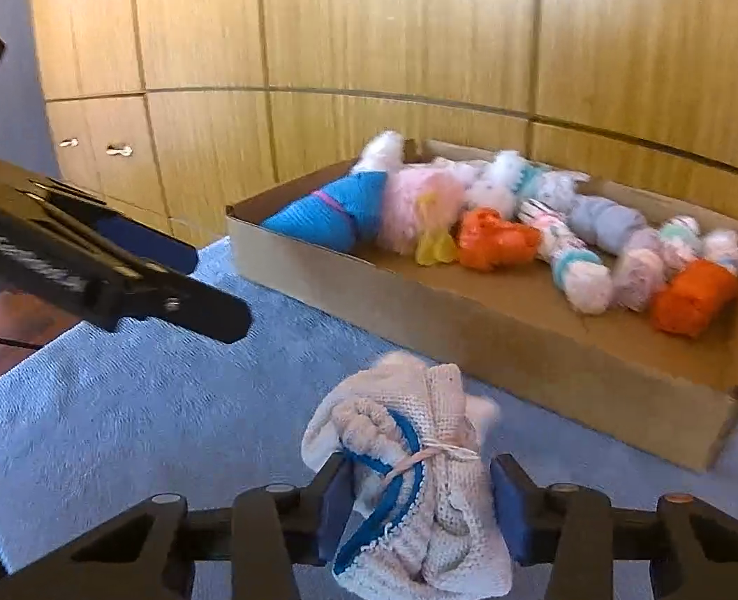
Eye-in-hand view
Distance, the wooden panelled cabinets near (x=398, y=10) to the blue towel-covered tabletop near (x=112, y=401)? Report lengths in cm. 35.6
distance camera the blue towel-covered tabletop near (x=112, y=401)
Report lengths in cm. 22.1
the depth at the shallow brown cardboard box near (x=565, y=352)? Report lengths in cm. 18.4
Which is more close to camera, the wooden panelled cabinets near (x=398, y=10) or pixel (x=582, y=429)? pixel (x=582, y=429)
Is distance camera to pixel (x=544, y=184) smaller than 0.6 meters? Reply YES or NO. YES
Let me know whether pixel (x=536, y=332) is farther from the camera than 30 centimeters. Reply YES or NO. NO
